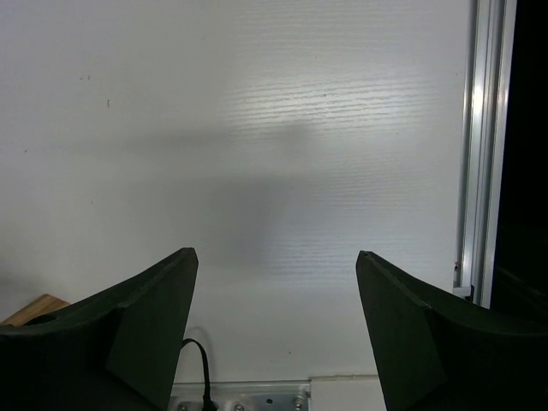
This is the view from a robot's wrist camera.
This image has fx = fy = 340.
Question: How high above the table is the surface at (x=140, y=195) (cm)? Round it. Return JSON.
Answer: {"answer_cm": 0}

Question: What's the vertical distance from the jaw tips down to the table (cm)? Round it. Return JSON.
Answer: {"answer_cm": 16}

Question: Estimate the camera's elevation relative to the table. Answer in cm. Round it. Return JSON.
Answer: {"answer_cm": 30}

